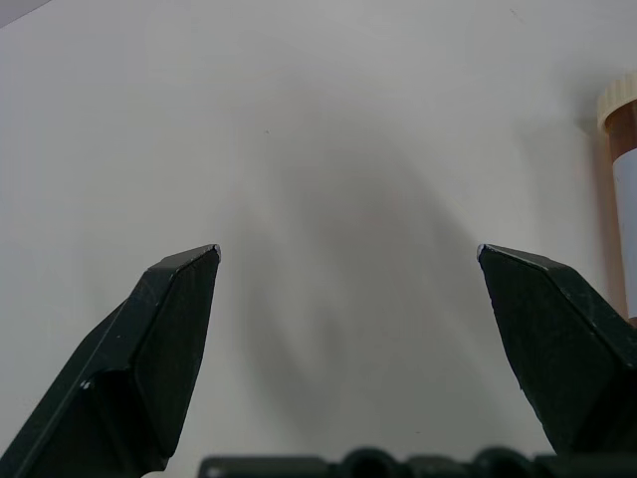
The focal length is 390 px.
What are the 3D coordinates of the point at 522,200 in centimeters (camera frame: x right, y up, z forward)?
(7.9, 1.6, 15.2)

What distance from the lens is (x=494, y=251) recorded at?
0.096 meters

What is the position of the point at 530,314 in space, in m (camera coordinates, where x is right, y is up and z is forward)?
(0.043, -0.015, 0.080)

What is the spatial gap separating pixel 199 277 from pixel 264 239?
0.267 feet

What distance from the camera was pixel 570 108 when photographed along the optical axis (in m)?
0.161

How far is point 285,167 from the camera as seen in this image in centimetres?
17.8

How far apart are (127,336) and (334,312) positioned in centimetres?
9.9

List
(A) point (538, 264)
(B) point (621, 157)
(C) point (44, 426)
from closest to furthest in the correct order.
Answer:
1. (C) point (44, 426)
2. (A) point (538, 264)
3. (B) point (621, 157)

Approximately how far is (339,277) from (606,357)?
104 mm

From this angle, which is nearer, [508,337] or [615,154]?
[508,337]

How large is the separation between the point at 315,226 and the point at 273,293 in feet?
0.107

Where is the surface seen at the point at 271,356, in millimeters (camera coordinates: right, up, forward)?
(-18, -44, 152)

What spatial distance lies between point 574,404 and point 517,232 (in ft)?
0.303

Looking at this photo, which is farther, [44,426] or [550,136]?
[550,136]

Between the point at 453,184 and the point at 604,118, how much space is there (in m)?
0.060

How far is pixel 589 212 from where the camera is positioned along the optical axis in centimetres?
14.6

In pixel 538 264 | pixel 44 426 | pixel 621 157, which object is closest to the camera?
pixel 44 426

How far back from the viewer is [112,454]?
0.200 ft

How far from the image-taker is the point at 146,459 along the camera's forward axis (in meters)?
0.067

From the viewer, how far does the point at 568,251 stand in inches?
5.62

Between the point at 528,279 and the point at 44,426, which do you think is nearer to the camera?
the point at 44,426

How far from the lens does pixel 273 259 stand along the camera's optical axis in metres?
0.165

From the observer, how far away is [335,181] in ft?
0.561
